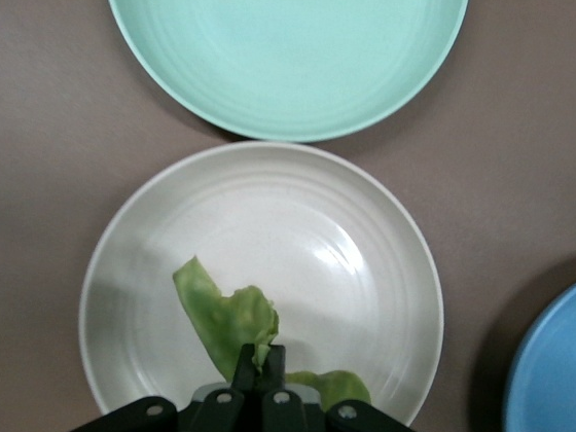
is the beige plate near (295,225) nearer to camera compared to the green lettuce near (226,320)
no

what is distance of the spot at (8,175) to the camera
23.2 centimetres

If I'm looking through this camera, how far away is the spot at (294,333)?
23.4 centimetres

How far back from the lens is the spot at (296,154)?
22.0 centimetres

What's the camera-distance offset of the spot at (500,0) beyond the spot at (222,412)?
14.0 centimetres

The spot at (7,412) is less than 50 centimetres from camera, true?
yes

